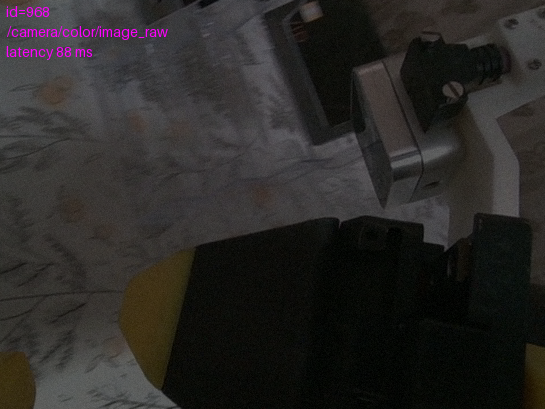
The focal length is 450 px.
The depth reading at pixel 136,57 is 27 cm.
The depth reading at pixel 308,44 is 25 cm.
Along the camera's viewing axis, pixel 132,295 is 13 cm out.
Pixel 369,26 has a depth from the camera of 24 cm.
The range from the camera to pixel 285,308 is 10 cm.
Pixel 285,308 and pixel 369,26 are 19 cm apart.
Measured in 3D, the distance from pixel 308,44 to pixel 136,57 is 10 cm.
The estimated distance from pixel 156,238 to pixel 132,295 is 11 cm.
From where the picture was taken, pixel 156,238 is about 23 cm away.
